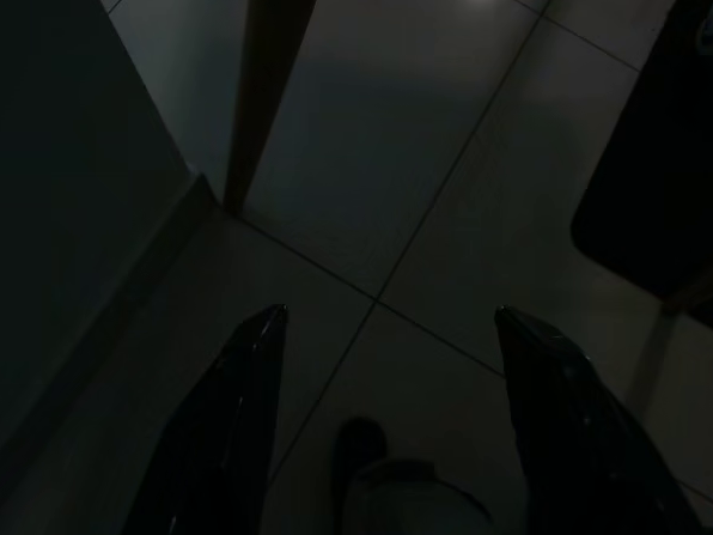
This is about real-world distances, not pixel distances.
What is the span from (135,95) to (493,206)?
53.5cm

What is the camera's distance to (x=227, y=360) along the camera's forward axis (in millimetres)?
85

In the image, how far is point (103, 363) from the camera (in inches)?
26.05

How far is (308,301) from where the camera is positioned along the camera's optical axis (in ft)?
2.33

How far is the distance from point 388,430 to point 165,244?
0.39 meters

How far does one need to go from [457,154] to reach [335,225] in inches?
9.13

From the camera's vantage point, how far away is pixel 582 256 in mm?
771

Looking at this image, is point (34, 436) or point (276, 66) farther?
point (34, 436)

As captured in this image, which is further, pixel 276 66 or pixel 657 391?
pixel 657 391

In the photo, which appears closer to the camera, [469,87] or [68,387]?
[68,387]

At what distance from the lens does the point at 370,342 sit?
0.70 metres

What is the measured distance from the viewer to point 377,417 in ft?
2.24

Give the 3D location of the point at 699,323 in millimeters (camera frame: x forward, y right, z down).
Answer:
(764, 539, 88)

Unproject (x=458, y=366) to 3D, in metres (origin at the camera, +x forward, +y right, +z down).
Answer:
(0.708, 0.148, 0.143)

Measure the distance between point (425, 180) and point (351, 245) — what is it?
160 mm

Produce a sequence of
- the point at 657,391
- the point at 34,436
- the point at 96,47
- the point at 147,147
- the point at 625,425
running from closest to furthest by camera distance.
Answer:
1. the point at 625,425
2. the point at 96,47
3. the point at 147,147
4. the point at 34,436
5. the point at 657,391

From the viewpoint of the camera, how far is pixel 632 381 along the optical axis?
0.73 metres

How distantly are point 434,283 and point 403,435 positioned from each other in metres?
0.22

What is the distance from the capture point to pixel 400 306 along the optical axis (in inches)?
28.33

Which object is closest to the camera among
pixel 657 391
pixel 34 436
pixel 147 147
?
pixel 147 147

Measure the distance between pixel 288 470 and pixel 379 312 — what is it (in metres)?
0.25

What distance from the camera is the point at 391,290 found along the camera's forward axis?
2.375 feet

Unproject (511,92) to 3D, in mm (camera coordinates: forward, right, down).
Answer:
(824, 262, -296)
